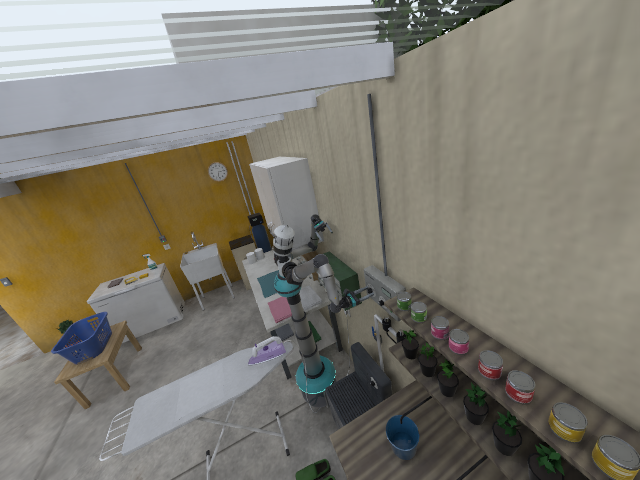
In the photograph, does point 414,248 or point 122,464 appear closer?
point 414,248

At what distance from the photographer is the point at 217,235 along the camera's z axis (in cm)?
434.7

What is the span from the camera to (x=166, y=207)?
390.2cm

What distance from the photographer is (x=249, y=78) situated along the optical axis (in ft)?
2.34

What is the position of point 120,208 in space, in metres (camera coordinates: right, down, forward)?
(-2.952, -0.466, 3.667)

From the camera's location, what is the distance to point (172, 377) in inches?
116.19

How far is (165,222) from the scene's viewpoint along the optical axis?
3960mm

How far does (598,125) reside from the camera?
48.2cm

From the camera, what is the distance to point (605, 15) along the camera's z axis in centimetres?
43.2

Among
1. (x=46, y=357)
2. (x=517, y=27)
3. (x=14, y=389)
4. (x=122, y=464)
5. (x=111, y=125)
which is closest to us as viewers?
(x=517, y=27)

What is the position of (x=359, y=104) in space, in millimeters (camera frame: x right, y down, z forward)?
(179, -615, 1125)

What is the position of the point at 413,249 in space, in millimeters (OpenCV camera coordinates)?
(422, 43, 1118)

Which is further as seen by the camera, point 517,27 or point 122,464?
point 122,464

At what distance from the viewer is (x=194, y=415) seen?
154.0cm

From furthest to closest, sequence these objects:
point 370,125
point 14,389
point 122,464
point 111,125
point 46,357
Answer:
point 46,357 > point 14,389 > point 122,464 > point 111,125 > point 370,125

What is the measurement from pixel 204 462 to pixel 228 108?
2.72 m

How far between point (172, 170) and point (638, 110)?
4.45 m

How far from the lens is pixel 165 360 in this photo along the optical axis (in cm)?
322.3

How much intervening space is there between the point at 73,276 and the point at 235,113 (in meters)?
4.17

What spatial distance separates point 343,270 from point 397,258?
2.108ft

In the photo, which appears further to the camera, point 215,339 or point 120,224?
point 120,224

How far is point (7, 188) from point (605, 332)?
5.13m

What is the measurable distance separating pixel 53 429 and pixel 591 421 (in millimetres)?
4327
